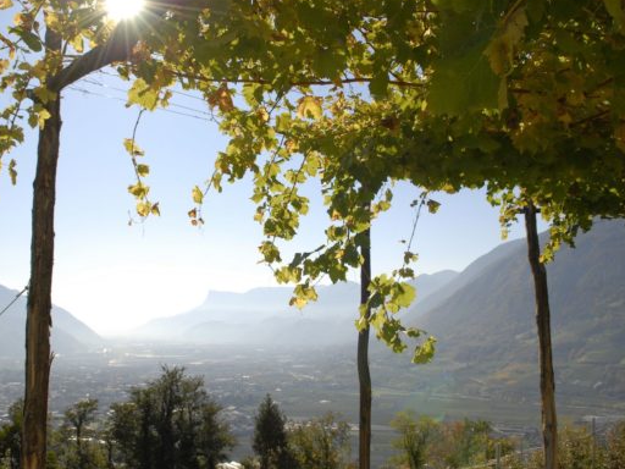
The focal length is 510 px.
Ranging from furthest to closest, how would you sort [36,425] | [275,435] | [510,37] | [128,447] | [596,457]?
[275,435] → [128,447] → [596,457] → [36,425] → [510,37]

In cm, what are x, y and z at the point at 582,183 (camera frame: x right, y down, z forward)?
(286, -53, 544)

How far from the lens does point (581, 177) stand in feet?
13.6

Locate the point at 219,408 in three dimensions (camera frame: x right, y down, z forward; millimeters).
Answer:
(-6164, 11497, 33750)

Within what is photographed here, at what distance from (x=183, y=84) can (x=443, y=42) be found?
2.22m

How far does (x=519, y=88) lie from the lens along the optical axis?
2.76 metres

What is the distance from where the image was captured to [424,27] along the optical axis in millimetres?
2716

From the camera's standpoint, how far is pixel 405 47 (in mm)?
2252

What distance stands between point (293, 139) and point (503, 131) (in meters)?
1.56

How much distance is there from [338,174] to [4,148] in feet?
6.63

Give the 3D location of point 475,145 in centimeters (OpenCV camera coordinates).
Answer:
(107, -58, 338)

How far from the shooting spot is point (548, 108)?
2.73 m

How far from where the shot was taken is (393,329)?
2931 mm

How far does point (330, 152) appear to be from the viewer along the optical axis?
11.7ft

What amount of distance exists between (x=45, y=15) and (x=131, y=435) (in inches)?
1289

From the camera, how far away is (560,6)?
152 cm

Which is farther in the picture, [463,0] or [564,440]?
[564,440]

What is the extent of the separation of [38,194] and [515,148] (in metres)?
3.57

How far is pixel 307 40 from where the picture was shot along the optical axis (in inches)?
89.7

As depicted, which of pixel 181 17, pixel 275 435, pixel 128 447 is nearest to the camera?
pixel 181 17

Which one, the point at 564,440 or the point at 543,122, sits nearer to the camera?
the point at 543,122

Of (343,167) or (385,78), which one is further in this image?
(343,167)

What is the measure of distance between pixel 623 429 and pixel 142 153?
1653cm
